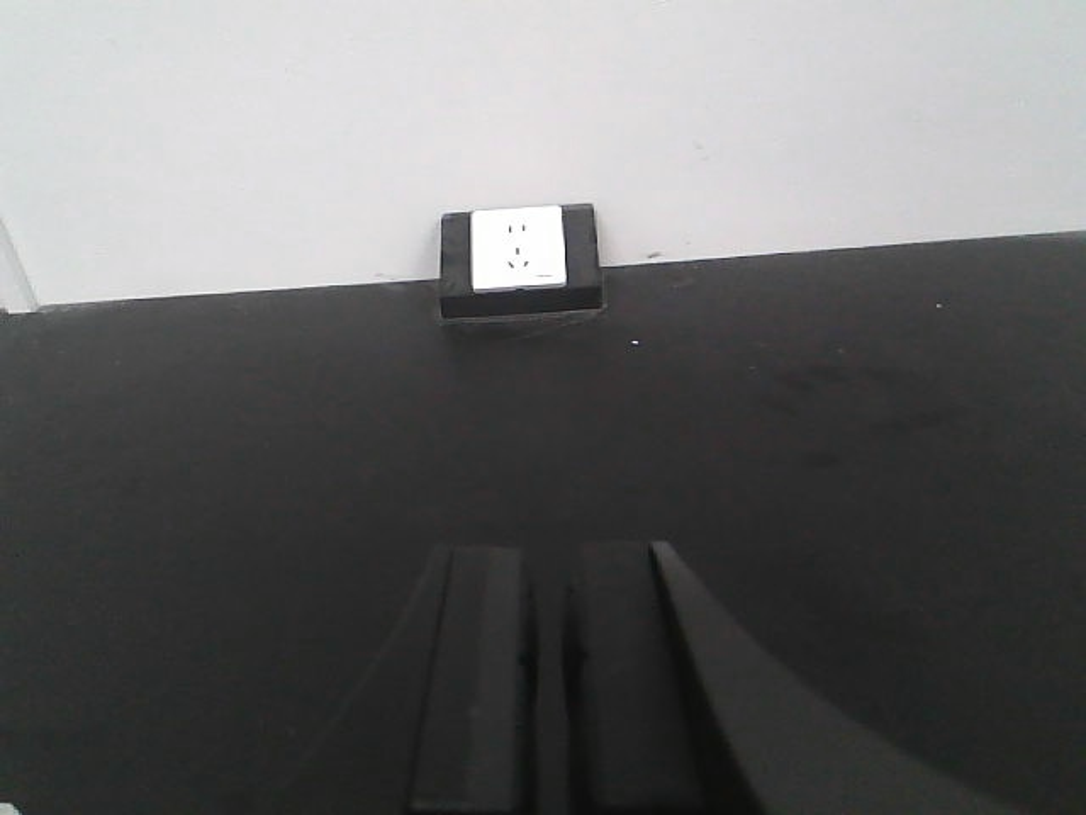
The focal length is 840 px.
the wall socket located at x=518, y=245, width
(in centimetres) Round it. 8 cm.
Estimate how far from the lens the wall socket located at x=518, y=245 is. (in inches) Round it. 30 in.
